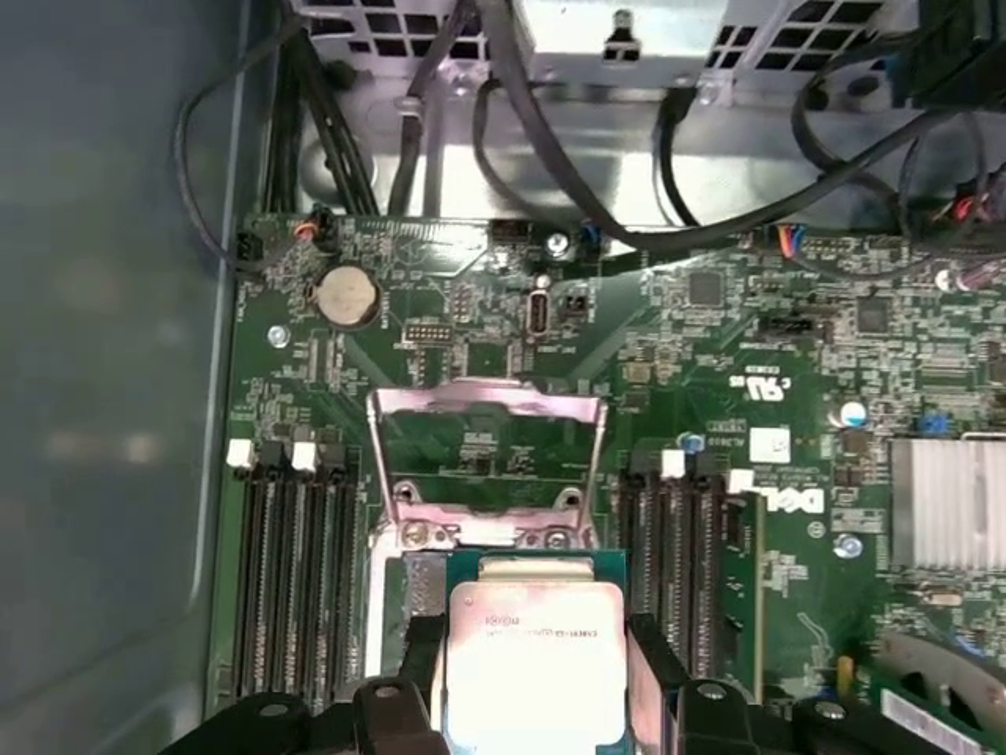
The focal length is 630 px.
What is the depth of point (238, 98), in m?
0.21
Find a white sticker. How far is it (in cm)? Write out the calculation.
Position in the image: (766, 441)
Edge pixels: (750, 445), (789, 445)
Apparent size = 789 − 750 = 39 px
Real size ≈ 1.3 cm
Depth = focal length × real size ÷ apparent size = 630 × 1.3 ÷ 39 = 21.0 cm
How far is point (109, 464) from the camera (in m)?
0.15
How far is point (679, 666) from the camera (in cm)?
12.1
